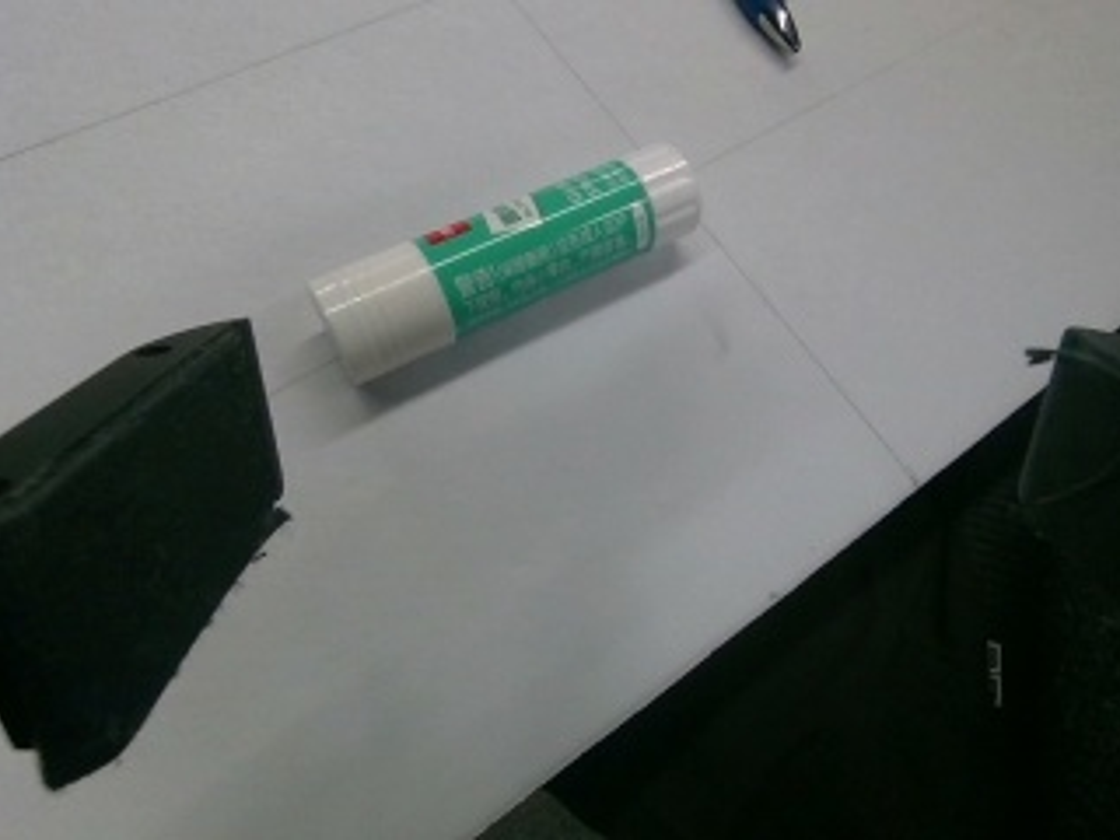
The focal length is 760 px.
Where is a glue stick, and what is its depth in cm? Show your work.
Pixel: (411, 299)
Edges: (329, 335), (692, 179)
Span in the image = sqrt((692 - 329)^2 + (335 - 179)^2) = 395 px
Real span: about 9.5 cm
Depth = focal length * real span / span in the image = 760 * 9.5 / 395 = 18.3 cm
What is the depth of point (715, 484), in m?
0.186
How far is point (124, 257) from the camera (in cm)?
18.5
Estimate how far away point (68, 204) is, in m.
0.188
